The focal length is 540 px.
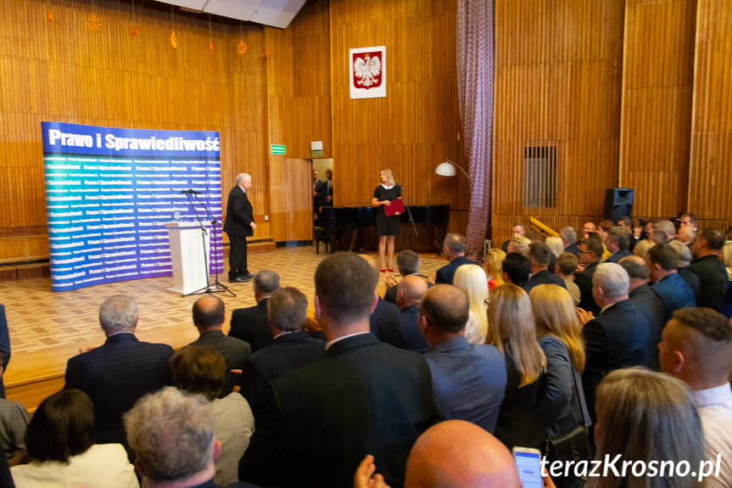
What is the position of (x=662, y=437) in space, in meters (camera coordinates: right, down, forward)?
(0.64, 0.42, 1.16)

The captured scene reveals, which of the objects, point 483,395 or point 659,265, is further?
point 659,265

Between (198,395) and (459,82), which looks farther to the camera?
(459,82)

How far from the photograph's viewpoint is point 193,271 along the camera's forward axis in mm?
6895

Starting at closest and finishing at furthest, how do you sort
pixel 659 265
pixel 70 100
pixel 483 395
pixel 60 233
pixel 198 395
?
pixel 198 395
pixel 483 395
pixel 659 265
pixel 60 233
pixel 70 100

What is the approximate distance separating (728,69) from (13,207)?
11.4 metres

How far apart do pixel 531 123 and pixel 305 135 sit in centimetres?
531

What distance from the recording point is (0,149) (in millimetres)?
8906

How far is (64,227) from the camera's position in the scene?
7.19 metres

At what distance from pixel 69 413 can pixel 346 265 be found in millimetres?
1132

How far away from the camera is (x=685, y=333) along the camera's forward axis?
1.77 meters

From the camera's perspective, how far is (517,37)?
9289 millimetres

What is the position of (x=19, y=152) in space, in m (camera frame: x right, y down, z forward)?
(-5.88, -1.55, 9.09)

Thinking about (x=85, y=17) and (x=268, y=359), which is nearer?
(x=268, y=359)

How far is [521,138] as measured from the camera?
944 cm

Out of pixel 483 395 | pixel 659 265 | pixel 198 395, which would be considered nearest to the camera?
pixel 198 395

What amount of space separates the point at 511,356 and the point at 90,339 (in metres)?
4.00

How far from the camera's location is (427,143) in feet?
36.9

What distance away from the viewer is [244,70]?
39.3 feet

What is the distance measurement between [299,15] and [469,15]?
14.4ft

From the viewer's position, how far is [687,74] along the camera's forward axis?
8.11 meters

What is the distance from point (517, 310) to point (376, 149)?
960 cm

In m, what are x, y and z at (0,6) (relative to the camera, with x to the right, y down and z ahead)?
(-5.97, -3.88, 8.76)
